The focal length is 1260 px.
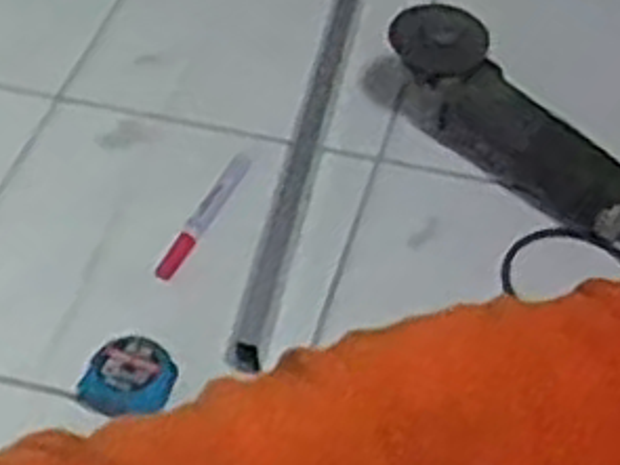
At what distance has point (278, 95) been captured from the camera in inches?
55.74

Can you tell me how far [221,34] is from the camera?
1.404 metres

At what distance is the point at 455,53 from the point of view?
1068mm

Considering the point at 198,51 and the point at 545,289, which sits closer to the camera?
the point at 545,289

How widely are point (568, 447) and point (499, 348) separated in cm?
3.6

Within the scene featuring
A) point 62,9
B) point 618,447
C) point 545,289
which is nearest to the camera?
point 618,447

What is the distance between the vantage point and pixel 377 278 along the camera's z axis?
107.9 centimetres

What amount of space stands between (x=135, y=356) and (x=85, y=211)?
0.617ft

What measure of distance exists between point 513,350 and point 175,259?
2.271ft

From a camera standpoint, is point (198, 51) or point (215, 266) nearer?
point (215, 266)

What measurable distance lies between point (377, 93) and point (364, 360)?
77.8cm

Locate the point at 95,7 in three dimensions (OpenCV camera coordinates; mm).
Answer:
(-242, -254, 1440)

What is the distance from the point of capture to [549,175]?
1053mm

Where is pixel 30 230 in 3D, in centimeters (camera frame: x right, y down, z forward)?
(-22.8, -0.2, 104.4)

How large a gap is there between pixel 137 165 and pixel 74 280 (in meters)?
0.124

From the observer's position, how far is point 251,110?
1438mm

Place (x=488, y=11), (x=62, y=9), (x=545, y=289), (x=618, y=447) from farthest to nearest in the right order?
(x=62, y=9) > (x=488, y=11) > (x=545, y=289) > (x=618, y=447)

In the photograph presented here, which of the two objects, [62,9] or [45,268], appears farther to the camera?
[62,9]

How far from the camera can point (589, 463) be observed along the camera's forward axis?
335 mm

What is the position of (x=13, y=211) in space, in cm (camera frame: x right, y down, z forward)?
(-24.3, -1.7, 104.9)

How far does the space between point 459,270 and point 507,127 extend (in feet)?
0.421

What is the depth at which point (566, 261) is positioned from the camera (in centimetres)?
98.9

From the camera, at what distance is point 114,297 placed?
40.64 inches
